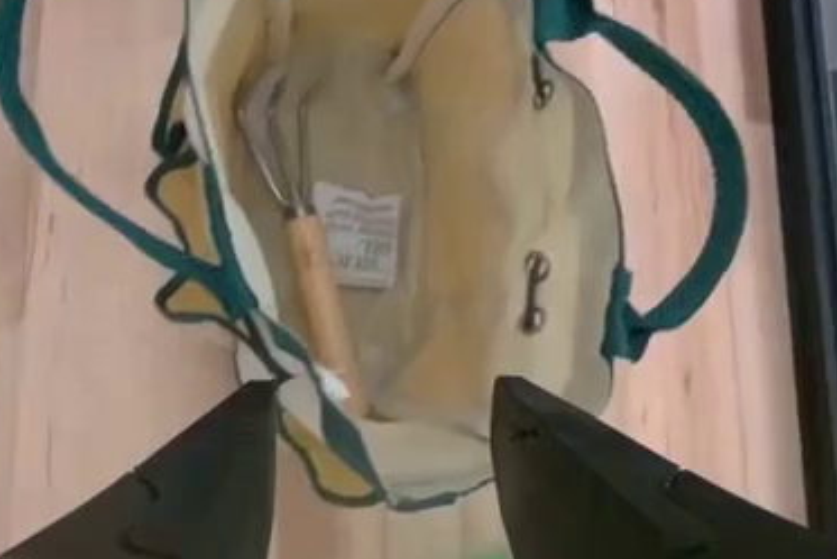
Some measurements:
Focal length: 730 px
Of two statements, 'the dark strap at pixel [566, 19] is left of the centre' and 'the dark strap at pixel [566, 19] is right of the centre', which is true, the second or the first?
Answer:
The second.
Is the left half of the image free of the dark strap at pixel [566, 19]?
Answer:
Yes.
